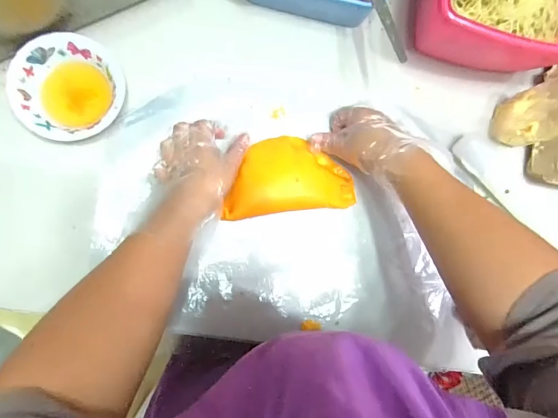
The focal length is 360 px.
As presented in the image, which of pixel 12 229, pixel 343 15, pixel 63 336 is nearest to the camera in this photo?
pixel 63 336

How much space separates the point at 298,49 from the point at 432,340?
0.426 m

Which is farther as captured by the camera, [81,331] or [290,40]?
[290,40]

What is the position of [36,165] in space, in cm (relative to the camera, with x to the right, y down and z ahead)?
(-29.3, -5.2, 43.2)

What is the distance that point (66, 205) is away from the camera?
0.433 metres

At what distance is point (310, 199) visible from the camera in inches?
18.13

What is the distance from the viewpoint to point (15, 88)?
401 millimetres

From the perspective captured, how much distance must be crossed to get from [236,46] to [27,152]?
0.292 metres

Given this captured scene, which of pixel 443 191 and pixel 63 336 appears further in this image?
pixel 443 191

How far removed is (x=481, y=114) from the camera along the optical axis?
0.507 metres

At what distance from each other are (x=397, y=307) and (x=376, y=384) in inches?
12.18

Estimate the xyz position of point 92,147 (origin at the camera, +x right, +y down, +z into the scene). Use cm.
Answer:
(-22.8, -7.6, 43.8)

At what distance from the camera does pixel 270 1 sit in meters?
0.477

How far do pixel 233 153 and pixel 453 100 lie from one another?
1.066 feet

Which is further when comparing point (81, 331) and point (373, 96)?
point (373, 96)

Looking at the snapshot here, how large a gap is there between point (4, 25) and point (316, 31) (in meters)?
0.361

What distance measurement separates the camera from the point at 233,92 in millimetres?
476

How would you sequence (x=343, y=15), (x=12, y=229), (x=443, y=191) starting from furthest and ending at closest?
(x=343, y=15) > (x=12, y=229) > (x=443, y=191)

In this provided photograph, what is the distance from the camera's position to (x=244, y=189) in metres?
0.437

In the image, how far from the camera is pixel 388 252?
1.599ft

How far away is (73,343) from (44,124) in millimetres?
275

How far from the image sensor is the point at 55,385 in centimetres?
23.8

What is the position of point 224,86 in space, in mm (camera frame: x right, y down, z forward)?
(-72, -162, 475)
